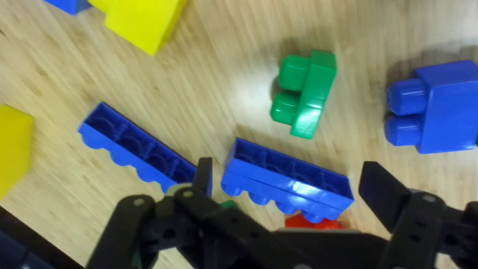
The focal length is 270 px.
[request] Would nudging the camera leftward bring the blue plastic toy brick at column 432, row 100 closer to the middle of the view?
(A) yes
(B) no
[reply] B
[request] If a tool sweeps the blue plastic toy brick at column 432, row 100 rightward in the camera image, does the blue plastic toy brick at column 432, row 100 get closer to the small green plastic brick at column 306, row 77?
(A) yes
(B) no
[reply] B
